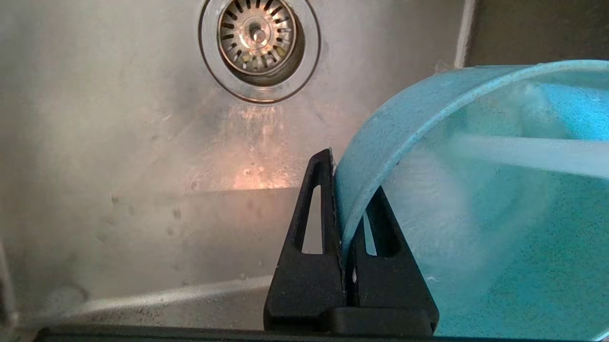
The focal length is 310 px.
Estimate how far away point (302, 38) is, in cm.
30.3
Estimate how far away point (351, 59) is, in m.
0.326
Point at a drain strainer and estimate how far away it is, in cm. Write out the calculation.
Position in the image: (257, 29)
Edge pixels: (218, 37), (295, 37)
Apparent span = 295 - 218 = 77 px
Real span ≈ 7.3 cm
Depth = focal length × real span / apparent span = 310 × 7.3 / 77 = 29.4 cm
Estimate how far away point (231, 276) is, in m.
0.341
